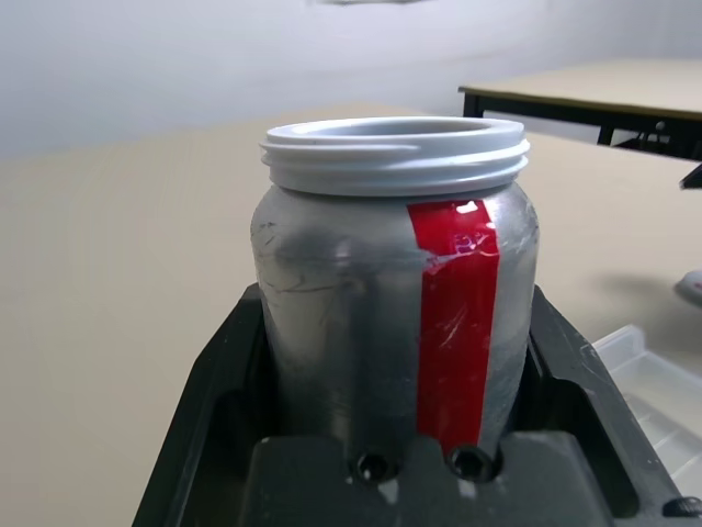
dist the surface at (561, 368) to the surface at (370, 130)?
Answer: about 6.4 cm
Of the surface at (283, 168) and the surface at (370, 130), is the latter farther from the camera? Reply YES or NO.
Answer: YES
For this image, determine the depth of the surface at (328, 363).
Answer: about 7.8 cm
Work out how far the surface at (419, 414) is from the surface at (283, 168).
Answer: about 5.0 cm
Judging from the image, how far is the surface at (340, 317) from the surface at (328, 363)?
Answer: about 1.0 cm
